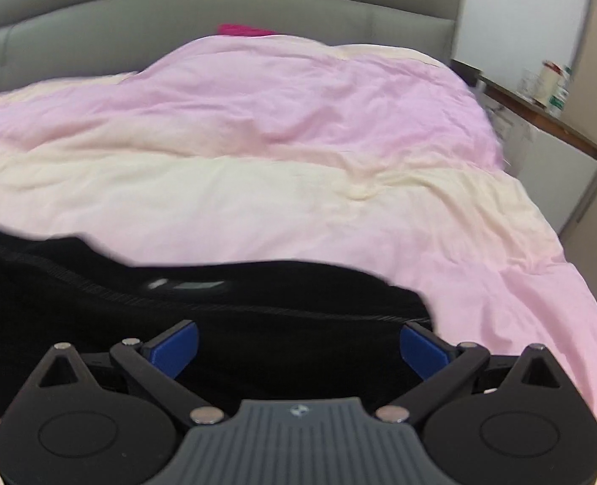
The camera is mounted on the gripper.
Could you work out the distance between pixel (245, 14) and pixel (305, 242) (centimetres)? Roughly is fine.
The distance separating pixel (245, 14) and pixel (305, 242) is roughly 73 centimetres.
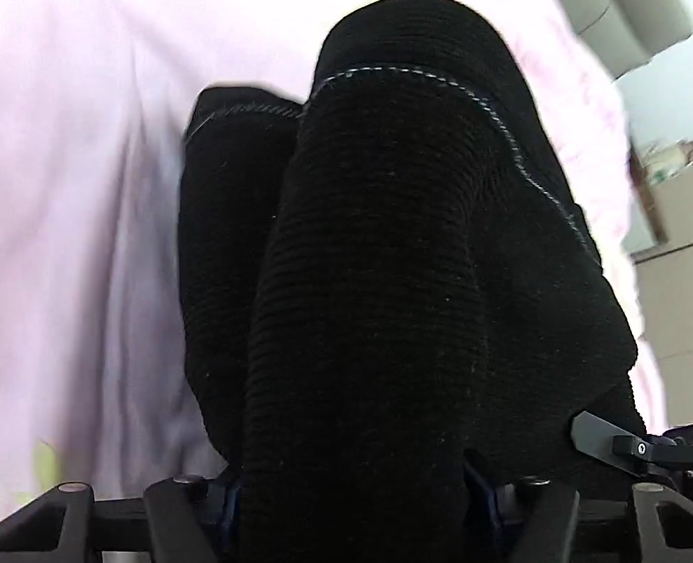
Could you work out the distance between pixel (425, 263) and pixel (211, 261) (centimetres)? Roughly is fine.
The distance separating pixel (425, 263) and pixel (211, 261) is roughly 8 centimetres.
